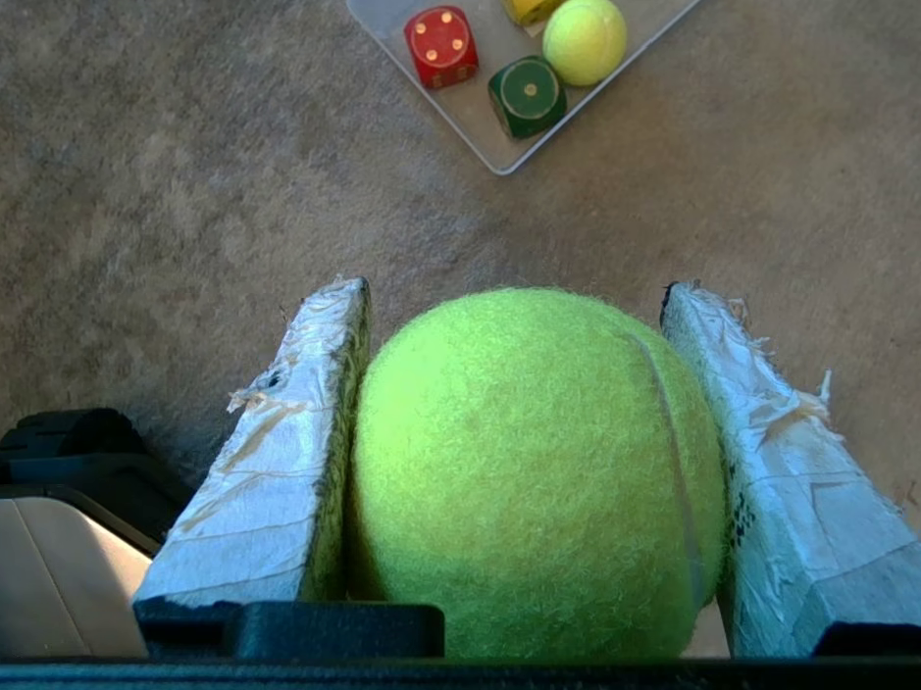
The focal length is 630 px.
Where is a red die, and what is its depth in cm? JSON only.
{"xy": [441, 46], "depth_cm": 49.1}
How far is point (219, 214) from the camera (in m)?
0.560
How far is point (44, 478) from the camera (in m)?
0.351
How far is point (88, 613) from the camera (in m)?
0.334
